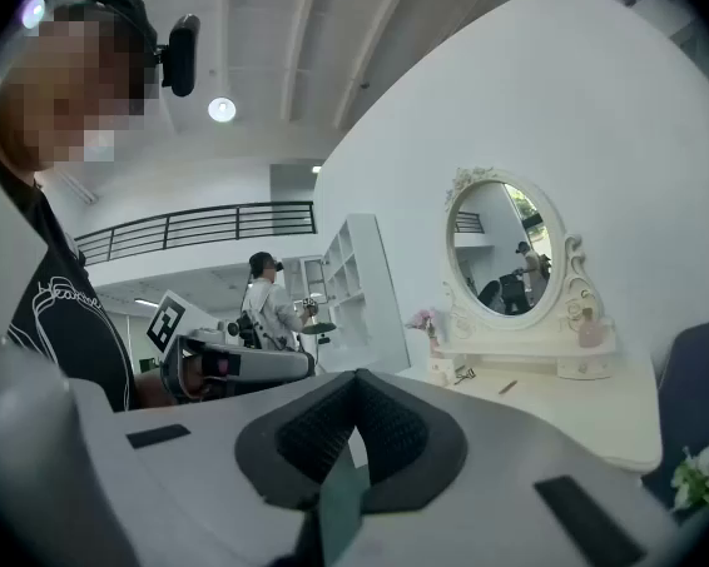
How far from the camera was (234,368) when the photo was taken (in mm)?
147

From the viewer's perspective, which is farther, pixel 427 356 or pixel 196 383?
pixel 427 356

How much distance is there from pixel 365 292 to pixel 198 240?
3400 mm

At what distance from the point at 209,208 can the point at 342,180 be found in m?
2.803

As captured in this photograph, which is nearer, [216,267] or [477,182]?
[477,182]

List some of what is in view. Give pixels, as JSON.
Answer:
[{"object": "vanity", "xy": [580, 411]}]

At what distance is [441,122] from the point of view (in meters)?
0.742

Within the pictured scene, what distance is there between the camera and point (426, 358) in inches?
47.85

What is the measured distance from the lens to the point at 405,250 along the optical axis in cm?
127.1

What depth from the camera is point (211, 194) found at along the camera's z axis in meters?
3.183

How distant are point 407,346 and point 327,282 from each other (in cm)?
121.1

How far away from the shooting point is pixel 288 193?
3935mm

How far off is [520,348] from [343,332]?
1637mm

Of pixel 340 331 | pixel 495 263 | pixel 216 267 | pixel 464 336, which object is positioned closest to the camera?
pixel 495 263

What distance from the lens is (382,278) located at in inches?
57.13

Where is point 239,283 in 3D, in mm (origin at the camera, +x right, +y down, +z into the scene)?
(-2438, 11, 3698)

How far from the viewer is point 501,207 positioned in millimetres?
630

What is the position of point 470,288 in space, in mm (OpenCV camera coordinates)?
(566, 27, 844)
